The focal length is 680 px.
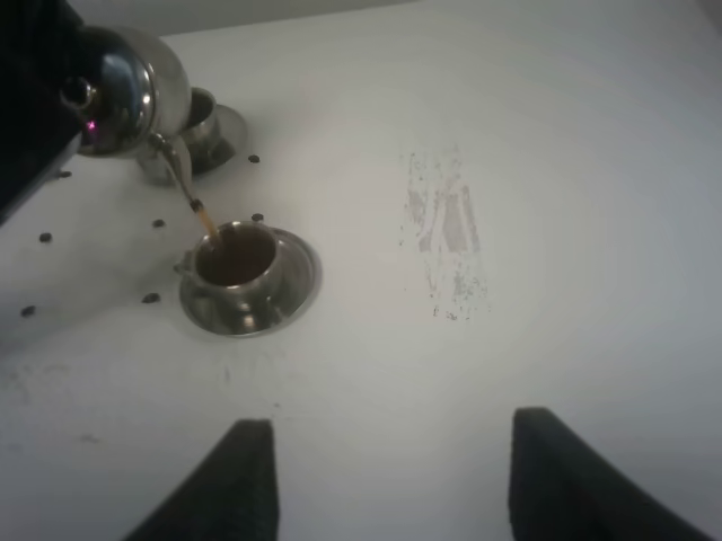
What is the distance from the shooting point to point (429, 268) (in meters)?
0.463

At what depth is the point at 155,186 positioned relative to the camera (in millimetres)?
551

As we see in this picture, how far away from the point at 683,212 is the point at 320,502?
307mm

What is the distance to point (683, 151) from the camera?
1.647 feet

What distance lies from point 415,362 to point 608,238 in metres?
0.160

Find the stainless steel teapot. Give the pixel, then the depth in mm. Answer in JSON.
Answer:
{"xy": [125, 82], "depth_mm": 346}

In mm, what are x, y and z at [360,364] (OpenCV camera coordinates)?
(1, 56, 420)

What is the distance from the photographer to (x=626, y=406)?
0.382 metres

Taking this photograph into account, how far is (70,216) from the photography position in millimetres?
540

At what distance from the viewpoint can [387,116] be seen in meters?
0.574

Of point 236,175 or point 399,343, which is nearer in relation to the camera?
point 399,343

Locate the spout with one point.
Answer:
(173,168)

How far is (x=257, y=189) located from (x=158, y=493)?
245 mm

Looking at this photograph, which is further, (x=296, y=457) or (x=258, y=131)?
(x=258, y=131)

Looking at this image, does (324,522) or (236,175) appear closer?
(324,522)

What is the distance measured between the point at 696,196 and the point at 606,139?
0.082 m

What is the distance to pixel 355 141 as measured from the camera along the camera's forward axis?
559 mm

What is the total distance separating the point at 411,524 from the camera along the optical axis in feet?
1.163

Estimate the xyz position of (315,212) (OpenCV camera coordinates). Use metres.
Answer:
(-0.033, -0.047, 0.511)
